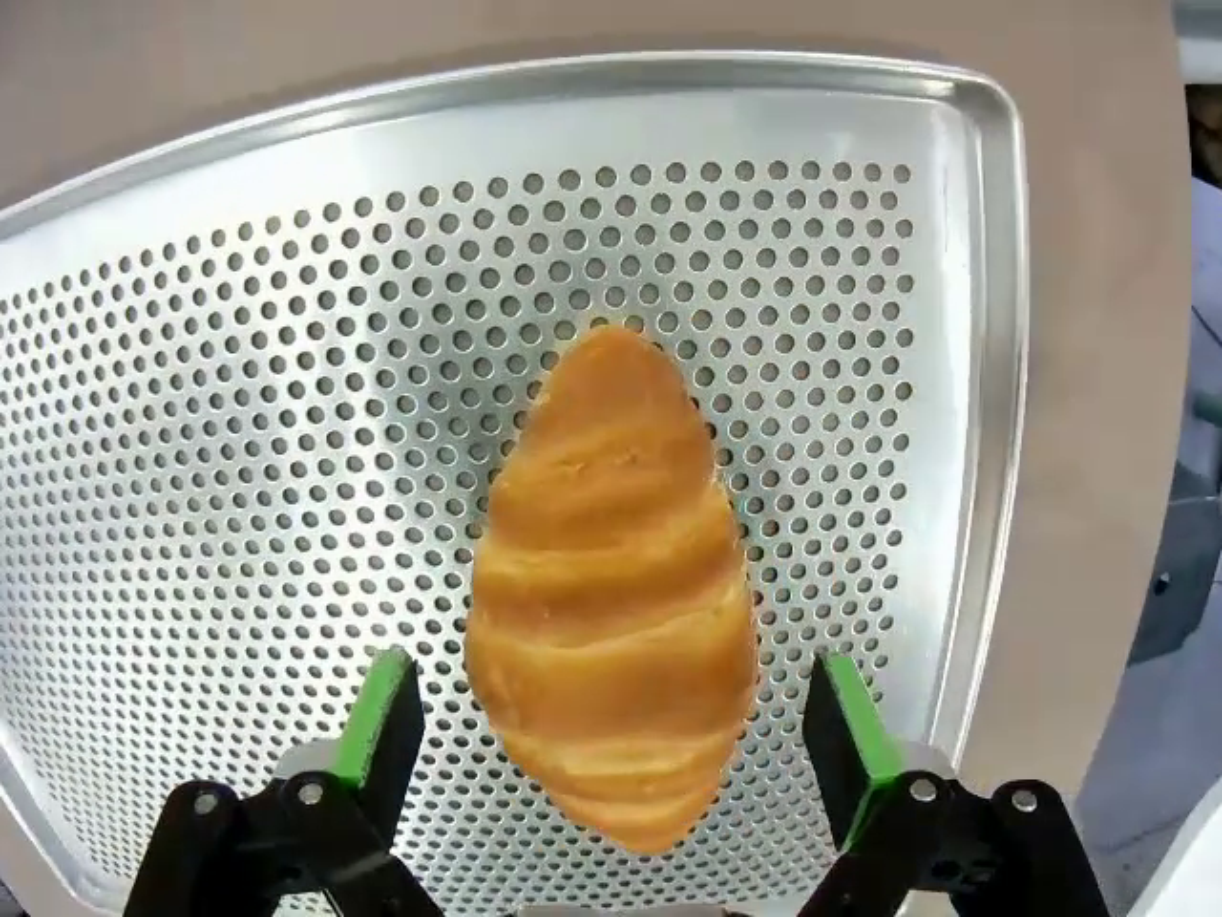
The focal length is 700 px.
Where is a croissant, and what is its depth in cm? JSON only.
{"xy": [611, 554], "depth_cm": 13.9}
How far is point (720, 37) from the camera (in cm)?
14.1
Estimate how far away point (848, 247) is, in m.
0.157
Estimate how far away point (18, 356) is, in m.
0.154
